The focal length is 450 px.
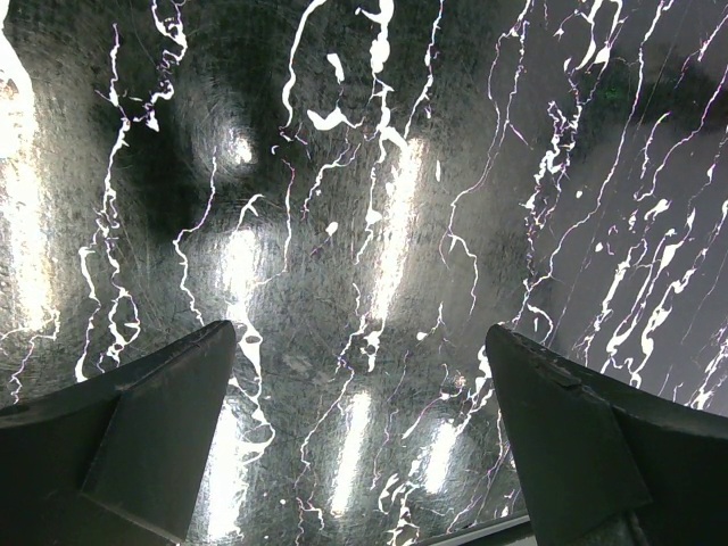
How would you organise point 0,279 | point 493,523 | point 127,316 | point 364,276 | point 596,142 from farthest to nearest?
point 493,523
point 596,142
point 364,276
point 127,316
point 0,279

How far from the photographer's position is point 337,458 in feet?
0.894

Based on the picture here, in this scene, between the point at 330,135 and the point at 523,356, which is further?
the point at 330,135

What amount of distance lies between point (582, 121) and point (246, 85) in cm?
17.9

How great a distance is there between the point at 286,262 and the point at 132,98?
0.087 meters

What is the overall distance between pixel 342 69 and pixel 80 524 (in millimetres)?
167

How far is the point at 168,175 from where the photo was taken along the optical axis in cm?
16.8

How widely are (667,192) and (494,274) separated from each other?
0.468 ft

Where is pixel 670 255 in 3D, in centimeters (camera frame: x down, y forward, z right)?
(-1.6, 32.7, 22.7)

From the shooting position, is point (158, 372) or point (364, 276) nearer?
point (158, 372)

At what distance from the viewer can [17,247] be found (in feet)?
0.517

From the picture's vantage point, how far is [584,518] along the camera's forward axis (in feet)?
0.282

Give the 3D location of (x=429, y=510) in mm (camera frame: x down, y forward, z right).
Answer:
(179, 339, 49)

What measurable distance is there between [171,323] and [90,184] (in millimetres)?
65

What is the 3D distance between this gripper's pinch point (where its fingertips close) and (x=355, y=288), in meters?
0.077

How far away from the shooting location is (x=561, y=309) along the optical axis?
30.0 cm

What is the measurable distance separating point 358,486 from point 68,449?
0.837 feet

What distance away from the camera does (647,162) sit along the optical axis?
0.900 feet

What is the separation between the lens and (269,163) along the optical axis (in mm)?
181

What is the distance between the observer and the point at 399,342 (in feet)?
0.828

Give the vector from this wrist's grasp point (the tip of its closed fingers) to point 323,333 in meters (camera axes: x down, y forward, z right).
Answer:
(0.010, 0.079, -0.020)

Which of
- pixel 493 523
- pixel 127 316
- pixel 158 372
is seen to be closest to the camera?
pixel 158 372

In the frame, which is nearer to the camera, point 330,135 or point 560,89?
point 330,135

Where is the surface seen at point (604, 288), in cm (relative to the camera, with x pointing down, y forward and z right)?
(0.8, 31.1, 16.8)

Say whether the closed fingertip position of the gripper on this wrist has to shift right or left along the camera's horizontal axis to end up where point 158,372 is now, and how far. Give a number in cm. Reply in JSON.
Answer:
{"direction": "left", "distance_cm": 4.4}

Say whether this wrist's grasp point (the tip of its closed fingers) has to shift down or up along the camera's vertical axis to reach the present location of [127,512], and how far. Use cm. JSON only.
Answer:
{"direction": "down", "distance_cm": 2.6}

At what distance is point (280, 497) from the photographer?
0.266 meters
